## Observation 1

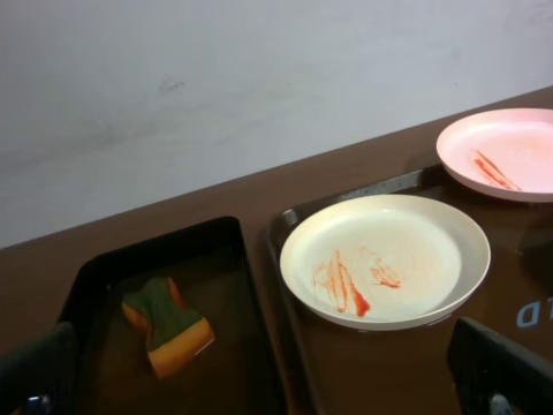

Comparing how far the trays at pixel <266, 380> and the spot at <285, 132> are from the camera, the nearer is the trays at pixel <266, 380>.
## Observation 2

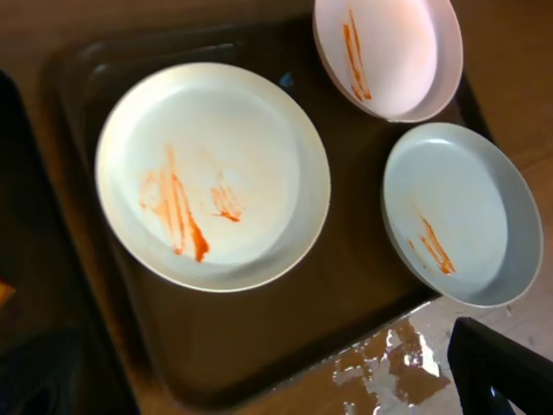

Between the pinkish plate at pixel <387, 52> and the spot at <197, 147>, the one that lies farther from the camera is the pinkish plate at pixel <387, 52>.
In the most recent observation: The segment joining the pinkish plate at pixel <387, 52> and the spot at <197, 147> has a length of 9.2 in.
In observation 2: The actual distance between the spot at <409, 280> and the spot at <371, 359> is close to 3.2 in.
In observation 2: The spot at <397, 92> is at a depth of 15.4 in.
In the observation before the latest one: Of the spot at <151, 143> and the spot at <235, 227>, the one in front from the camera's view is the spot at <235, 227>.
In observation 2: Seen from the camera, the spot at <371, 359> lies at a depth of 12.8 in.
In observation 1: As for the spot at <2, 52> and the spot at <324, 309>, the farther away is the spot at <2, 52>.
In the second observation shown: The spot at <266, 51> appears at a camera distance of 14.0 in.
